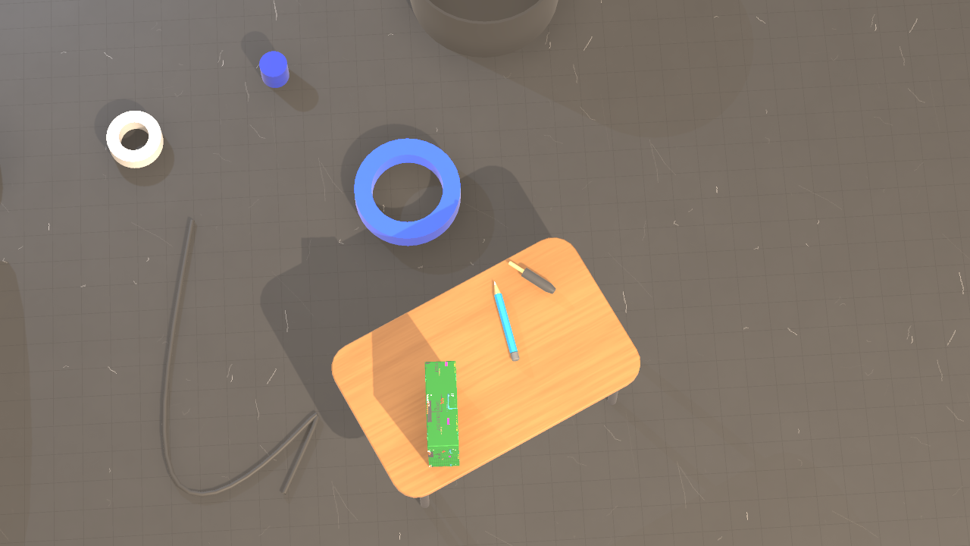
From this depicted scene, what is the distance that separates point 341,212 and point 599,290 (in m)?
0.317

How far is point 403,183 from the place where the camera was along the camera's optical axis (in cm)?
271.3

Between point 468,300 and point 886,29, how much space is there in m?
0.584

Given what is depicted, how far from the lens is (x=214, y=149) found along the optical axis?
272.5 centimetres

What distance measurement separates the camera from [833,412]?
263.3cm

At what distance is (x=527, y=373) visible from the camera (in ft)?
8.290

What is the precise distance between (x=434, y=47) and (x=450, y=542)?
1.800 feet

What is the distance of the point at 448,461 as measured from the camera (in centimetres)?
247.7

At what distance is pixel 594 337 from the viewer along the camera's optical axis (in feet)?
8.328

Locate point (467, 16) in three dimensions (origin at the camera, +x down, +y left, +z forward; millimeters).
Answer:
(-280, 19, 2770)

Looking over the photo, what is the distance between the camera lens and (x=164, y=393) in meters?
2.635

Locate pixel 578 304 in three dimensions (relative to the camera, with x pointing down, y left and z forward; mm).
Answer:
(32, -94, 2549)

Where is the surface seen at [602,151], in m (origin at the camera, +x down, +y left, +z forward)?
(-0.131, -0.127, 2.724)

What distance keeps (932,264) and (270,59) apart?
73.9 cm

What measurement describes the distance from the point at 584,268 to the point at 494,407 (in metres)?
0.172

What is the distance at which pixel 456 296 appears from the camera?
2552 mm

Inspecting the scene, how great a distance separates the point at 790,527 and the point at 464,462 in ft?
1.164

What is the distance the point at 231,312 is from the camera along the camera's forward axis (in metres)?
2.668
